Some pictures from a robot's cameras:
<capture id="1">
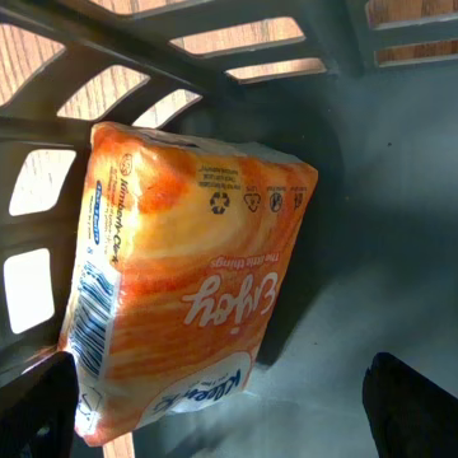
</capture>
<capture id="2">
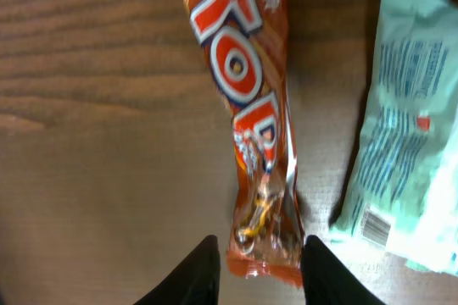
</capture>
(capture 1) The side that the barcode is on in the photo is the left.
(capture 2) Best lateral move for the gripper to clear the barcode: left.
